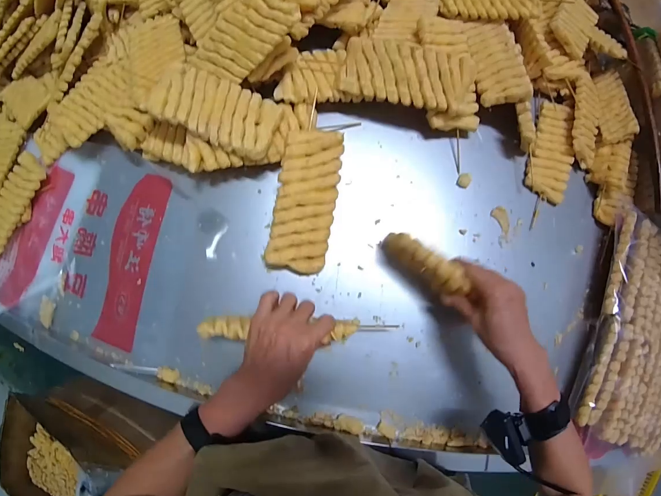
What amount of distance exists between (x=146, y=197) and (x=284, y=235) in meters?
0.213

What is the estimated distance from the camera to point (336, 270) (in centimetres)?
44.4

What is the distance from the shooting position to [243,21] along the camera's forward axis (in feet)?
1.132

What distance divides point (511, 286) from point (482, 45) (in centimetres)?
34.0

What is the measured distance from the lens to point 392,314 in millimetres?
443

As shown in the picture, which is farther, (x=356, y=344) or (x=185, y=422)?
(x=356, y=344)

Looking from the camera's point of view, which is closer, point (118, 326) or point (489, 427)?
point (489, 427)

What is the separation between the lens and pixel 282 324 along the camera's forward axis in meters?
0.335

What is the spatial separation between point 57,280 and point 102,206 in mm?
140

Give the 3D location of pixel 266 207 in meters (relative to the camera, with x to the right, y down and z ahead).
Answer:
(-0.081, -0.052, 0.446)

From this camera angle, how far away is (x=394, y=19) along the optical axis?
43.5 cm

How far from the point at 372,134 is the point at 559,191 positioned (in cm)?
29.6

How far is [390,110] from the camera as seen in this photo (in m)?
0.468

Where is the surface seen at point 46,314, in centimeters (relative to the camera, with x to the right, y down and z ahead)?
(-43.2, 10.4, 41.2)

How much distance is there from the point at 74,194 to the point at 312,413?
478 mm

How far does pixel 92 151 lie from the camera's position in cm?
45.0

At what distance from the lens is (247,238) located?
17.38 inches

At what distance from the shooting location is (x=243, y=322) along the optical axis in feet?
1.196

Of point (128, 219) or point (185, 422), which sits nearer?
point (185, 422)

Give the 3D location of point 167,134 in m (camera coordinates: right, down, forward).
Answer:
(-0.215, -0.152, 0.422)

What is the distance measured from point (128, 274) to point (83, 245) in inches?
3.83
